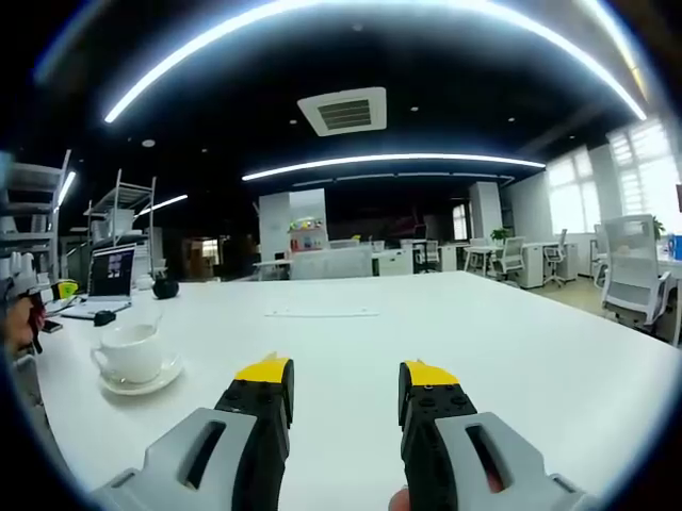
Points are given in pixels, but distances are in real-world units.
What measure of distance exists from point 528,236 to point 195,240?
26.573 feet

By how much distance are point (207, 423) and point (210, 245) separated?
5.87 metres

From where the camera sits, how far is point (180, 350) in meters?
0.31

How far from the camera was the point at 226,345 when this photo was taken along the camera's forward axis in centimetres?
35.8

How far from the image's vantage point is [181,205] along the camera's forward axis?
482.9 cm

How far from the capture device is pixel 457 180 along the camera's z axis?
5004 millimetres

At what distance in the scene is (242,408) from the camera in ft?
0.20

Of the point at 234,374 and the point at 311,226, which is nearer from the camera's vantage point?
the point at 234,374

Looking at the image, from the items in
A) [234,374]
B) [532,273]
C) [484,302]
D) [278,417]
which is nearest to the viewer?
[278,417]

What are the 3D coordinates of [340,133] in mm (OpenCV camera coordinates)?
(-70, -1808, 2910)

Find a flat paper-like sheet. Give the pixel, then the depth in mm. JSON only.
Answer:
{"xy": [322, 313], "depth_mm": 563}

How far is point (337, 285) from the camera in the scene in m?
0.94

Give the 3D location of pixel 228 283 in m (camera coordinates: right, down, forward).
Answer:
(-0.652, 0.144, 1.131)

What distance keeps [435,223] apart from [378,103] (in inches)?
143.19

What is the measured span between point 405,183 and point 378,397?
17.607 ft

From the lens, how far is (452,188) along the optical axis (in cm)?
505.6

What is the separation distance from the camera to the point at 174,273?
4.39m

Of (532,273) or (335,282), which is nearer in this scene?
(335,282)
